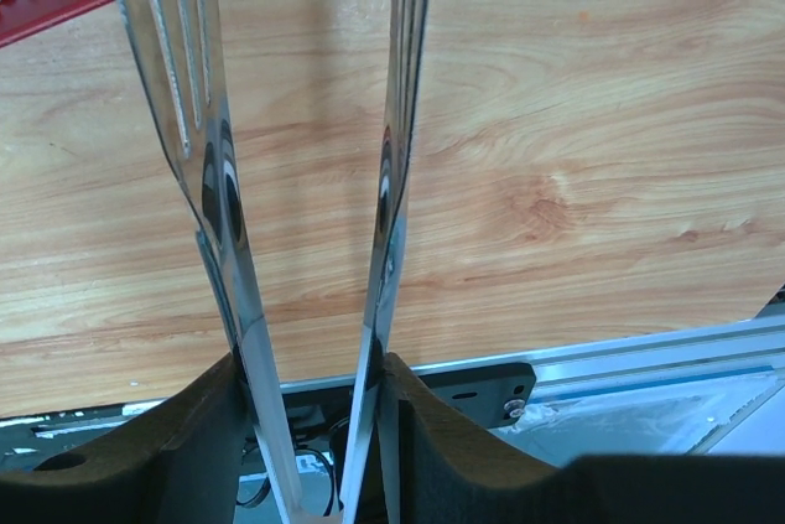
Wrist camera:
Q: The metal rail at (620, 359), relative to the gripper: left side or right side?
A: Right
Q: What's the approach-axis offset to the metal rail at (620, 359) from the fingertips? [centimeters]
A: About 10.8 cm
